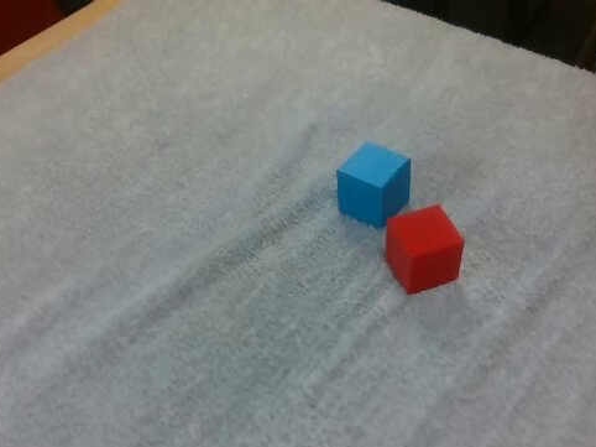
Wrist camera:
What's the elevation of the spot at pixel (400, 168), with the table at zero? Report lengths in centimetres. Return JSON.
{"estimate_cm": 3.7}
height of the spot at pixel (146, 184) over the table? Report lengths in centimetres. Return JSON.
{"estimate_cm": 0.0}
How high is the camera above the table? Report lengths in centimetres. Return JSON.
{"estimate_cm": 37.9}
